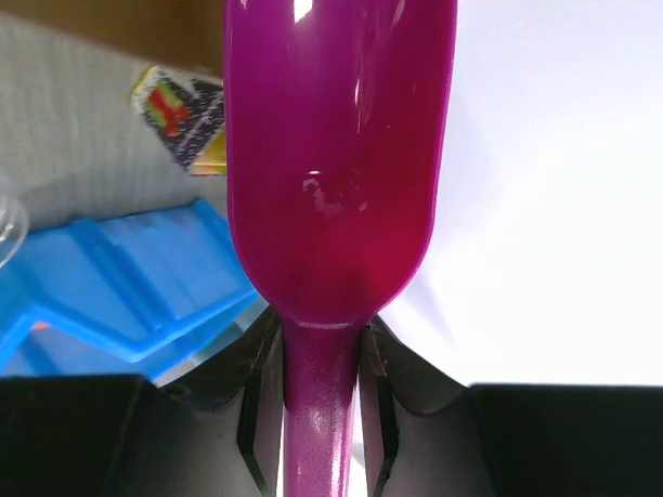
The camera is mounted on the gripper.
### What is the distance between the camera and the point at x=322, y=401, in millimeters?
124

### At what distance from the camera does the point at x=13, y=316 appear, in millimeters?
244

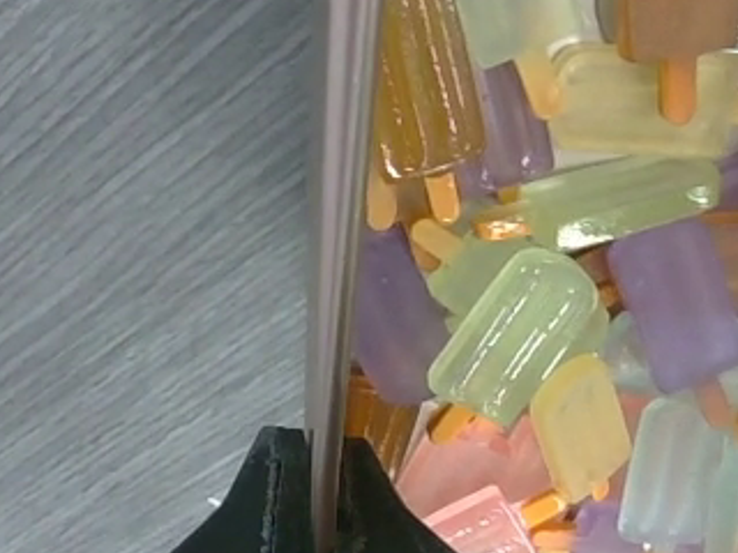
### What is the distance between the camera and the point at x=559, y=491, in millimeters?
168

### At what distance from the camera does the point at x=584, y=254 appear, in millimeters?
153

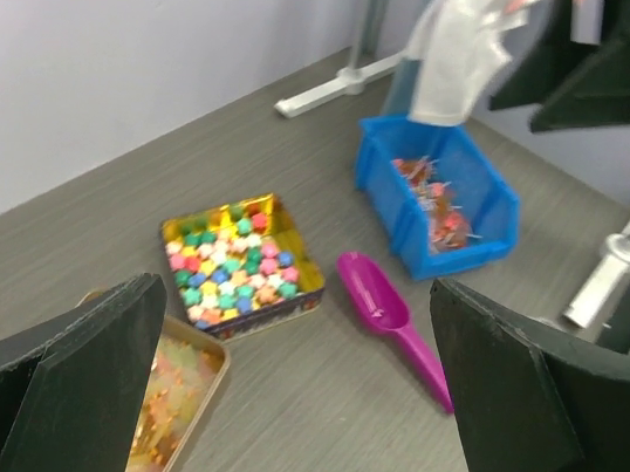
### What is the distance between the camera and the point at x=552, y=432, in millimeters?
78

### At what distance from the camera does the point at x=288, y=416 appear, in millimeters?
517

